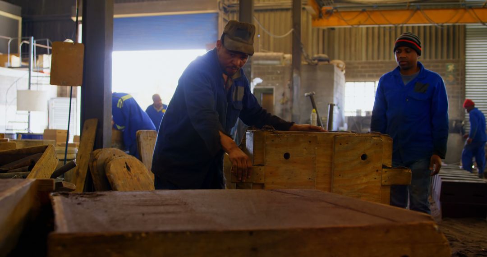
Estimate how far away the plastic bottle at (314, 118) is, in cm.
928.1
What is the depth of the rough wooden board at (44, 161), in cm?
319.1
